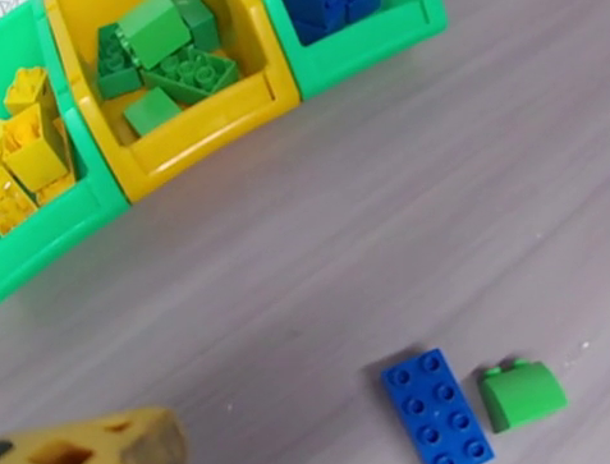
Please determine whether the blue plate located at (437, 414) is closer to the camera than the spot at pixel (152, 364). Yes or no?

yes

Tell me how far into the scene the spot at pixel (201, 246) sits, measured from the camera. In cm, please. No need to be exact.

~31 cm

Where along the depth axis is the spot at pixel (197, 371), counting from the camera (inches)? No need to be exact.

~11 in

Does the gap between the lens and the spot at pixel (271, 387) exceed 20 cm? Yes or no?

yes

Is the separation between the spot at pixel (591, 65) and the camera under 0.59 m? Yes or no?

yes

